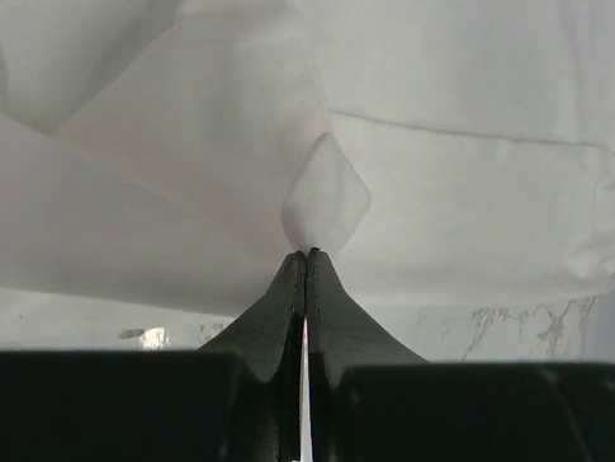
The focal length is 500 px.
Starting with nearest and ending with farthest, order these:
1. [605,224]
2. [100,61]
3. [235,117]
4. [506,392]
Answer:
[506,392] < [100,61] < [235,117] < [605,224]

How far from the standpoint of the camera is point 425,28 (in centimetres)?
26.0

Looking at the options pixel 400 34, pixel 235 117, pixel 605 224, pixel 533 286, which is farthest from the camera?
pixel 605 224

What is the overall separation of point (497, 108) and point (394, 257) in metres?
0.12

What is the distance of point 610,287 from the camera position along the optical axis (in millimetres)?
419

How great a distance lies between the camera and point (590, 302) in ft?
1.33

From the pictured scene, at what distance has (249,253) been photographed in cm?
21.7

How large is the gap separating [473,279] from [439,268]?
0.113 ft

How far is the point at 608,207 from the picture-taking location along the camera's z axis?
0.39 meters

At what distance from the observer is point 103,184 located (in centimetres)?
18.8

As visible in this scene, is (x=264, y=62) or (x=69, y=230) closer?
(x=69, y=230)

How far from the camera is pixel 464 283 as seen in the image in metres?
0.32

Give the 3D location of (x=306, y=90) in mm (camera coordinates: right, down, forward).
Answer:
(-1, -62, 218)

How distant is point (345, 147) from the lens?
0.25 m

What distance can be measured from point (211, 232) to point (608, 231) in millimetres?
342

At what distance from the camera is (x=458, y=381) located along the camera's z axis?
0.108 feet

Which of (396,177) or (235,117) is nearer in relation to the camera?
(235,117)

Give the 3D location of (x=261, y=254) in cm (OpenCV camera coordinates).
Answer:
(-2.0, 1.0, 21.9)

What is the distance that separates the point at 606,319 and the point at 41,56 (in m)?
0.46

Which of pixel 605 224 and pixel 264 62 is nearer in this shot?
pixel 264 62

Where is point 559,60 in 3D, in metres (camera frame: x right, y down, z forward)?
(0.170, -0.115, 0.325)

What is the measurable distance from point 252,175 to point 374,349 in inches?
5.59

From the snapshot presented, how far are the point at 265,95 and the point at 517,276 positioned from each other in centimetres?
23.3
